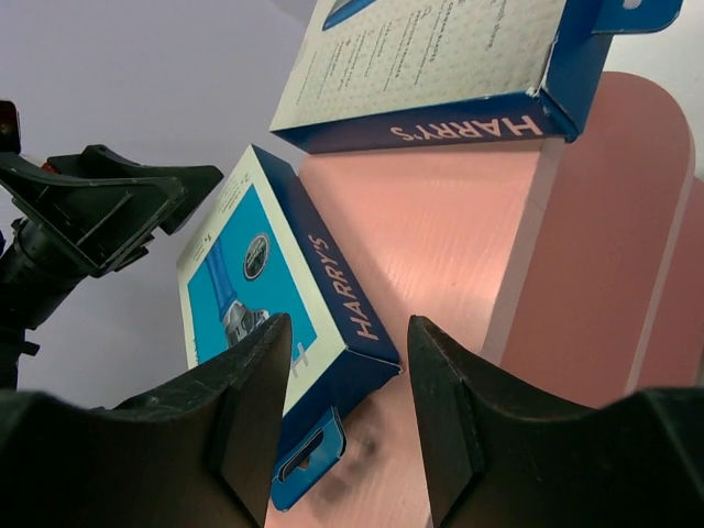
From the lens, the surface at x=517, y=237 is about 7 inches away.
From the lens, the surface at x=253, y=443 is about 4 inches away.
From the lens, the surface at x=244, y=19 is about 30 inches away.
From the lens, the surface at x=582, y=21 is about 6 inches away.
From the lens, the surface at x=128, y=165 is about 14 inches away.
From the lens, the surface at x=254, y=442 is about 4 inches away.
